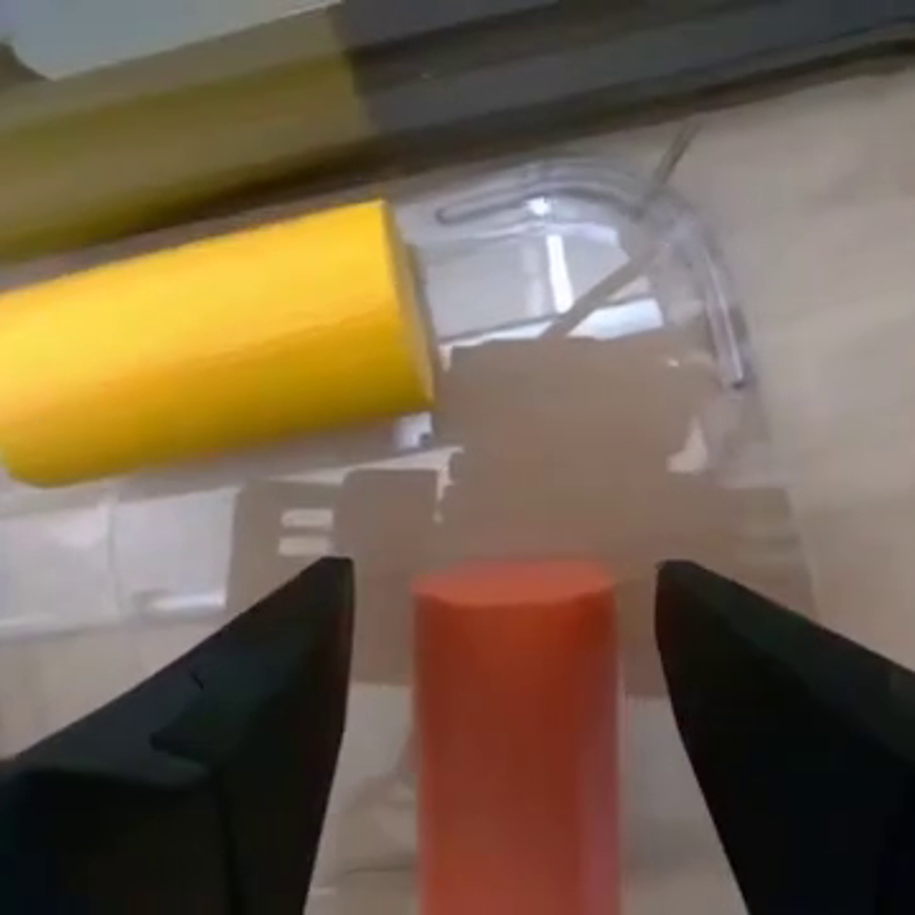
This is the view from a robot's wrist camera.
Q: Which way in the image, up or down, should the robot move the red cylinder block at (517, 740) to put it at the yellow cylinder block at (196, 344)?
1. down
2. up
A: 2
Q: To get to the yellow cylinder block at (196, 344) in this view, which way must the red cylinder block at (517, 740) slide, left or right?
1. left
2. right
A: 1
